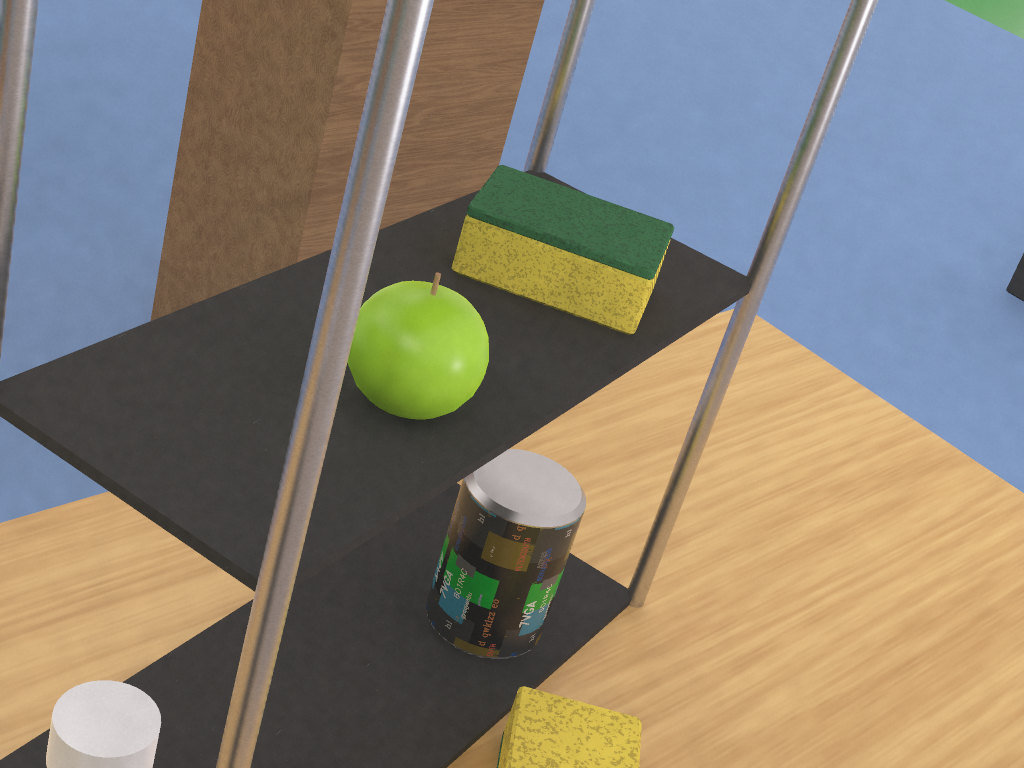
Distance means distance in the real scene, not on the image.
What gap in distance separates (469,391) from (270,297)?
0.434ft

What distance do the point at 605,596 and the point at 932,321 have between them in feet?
7.064

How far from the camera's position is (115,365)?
689 mm

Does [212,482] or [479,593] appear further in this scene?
[479,593]

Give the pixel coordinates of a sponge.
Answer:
(562,248)

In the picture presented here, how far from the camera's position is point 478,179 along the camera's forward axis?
2196 millimetres

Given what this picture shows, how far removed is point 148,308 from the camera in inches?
92.99

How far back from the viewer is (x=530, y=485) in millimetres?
931

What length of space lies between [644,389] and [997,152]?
300.0cm

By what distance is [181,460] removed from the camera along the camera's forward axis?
2.114 feet

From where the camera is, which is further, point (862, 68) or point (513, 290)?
point (862, 68)

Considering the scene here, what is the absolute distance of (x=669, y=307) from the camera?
874 mm

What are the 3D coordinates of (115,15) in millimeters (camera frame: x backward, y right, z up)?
(-3286, -821, 763)

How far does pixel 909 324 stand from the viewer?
9.868 feet

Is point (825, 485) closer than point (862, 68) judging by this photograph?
Yes

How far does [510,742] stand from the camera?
2.817 feet

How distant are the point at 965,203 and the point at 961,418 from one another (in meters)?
1.058

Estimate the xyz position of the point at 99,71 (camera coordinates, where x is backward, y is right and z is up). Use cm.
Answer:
(-303.1, -78.8, 59.7)
